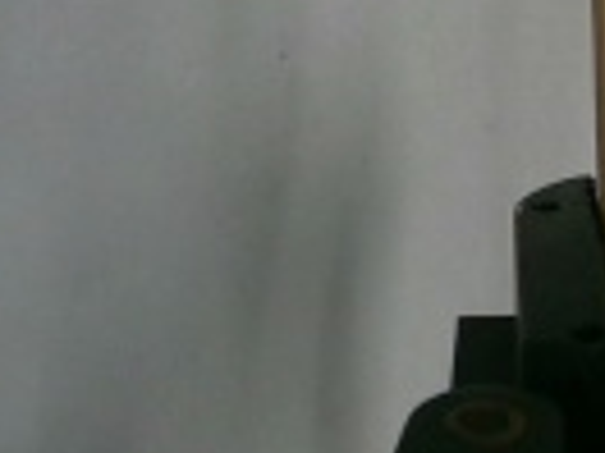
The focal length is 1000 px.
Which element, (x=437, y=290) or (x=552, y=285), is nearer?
(x=552, y=285)

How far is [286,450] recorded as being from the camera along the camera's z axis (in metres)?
0.123

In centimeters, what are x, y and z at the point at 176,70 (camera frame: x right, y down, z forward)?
(-1.3, -1.7, 11.3)

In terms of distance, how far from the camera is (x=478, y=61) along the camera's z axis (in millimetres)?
134

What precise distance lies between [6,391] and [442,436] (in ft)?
0.183

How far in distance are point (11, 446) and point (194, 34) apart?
0.046 m

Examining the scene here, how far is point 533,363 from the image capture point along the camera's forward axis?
7.3 centimetres

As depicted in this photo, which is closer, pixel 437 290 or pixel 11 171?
pixel 11 171

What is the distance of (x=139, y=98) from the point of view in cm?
11.2

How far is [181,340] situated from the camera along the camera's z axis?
0.380 ft

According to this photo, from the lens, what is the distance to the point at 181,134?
0.375ft

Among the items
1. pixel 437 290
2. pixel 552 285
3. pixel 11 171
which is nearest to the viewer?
pixel 552 285

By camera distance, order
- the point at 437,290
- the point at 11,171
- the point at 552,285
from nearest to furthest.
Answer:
1. the point at 552,285
2. the point at 11,171
3. the point at 437,290

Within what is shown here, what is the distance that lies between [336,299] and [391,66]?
30mm

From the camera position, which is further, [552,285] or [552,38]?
[552,38]

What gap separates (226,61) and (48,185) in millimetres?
24

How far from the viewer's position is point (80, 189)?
10.9 centimetres

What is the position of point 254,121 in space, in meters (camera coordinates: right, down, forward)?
(-0.005, -0.012, 0.119)

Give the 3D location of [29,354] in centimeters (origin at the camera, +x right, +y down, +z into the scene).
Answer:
(-2.6, 1.3, 10.8)

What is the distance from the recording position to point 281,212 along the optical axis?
0.121m

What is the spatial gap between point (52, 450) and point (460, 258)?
0.056m

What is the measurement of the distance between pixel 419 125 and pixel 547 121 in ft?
0.077

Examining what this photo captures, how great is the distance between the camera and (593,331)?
74 millimetres
